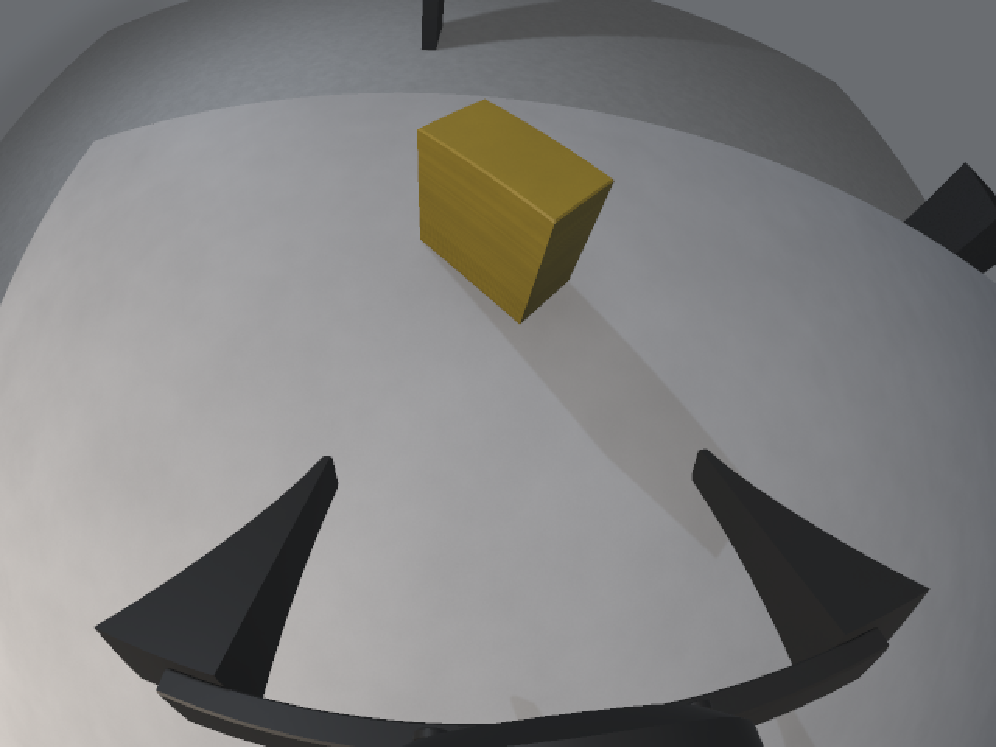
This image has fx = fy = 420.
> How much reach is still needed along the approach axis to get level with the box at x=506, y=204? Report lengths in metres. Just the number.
0.062
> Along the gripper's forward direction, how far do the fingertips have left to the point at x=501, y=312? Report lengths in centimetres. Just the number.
10.3
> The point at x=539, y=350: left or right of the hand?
right
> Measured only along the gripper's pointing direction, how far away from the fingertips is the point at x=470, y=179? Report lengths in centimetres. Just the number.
7.1
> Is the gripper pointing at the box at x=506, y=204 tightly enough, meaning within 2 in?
No.
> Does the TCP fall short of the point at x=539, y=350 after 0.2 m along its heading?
No.
